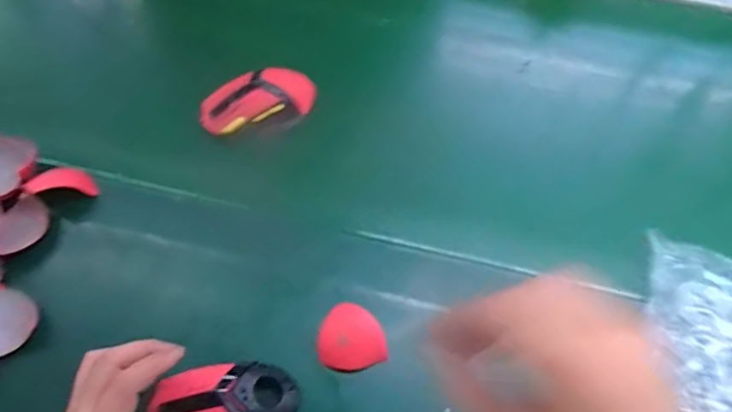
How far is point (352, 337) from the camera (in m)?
0.498
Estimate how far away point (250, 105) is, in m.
0.612
